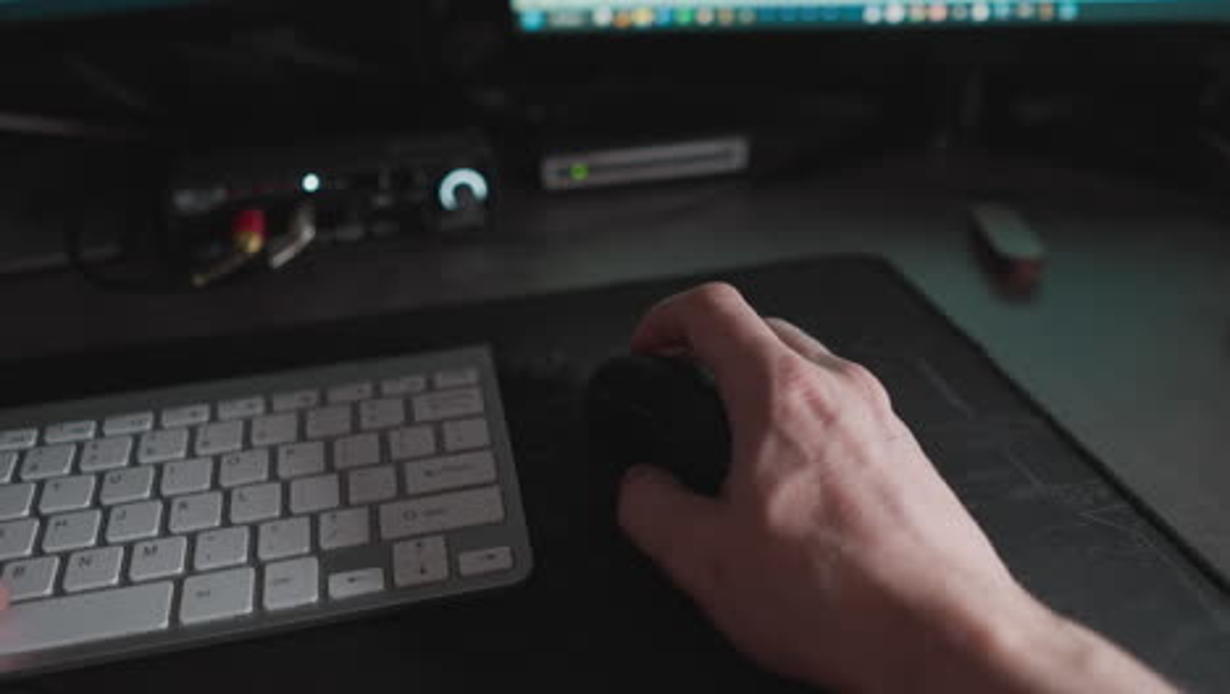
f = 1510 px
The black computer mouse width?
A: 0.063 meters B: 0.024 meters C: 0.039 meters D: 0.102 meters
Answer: A
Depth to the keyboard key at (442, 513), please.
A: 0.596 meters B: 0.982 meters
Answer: A
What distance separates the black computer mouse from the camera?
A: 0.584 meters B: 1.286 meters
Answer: A
